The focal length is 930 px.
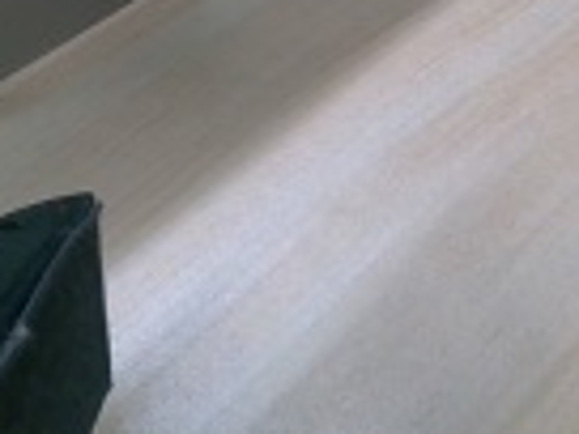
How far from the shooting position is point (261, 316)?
0.428 ft

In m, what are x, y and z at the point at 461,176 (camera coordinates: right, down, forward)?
(0.028, -0.006, 0.146)

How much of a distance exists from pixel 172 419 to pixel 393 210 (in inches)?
1.81

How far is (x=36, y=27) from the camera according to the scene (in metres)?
0.137

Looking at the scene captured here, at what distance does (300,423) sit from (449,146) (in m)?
0.052

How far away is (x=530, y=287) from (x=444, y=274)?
0.043 feet

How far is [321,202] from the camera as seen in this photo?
0.141m

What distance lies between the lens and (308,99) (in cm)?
14.9

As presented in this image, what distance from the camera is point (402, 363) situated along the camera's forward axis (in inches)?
5.12

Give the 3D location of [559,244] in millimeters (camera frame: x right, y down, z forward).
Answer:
(42, 4, 143)

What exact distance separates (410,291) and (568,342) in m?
0.024

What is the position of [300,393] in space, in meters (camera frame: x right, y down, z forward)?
(0.002, 0.024, 0.126)

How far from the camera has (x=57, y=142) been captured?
5.48 inches

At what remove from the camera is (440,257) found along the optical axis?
0.455 feet

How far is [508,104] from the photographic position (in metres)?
0.155

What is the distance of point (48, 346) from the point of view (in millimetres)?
80

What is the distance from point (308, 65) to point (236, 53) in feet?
0.039
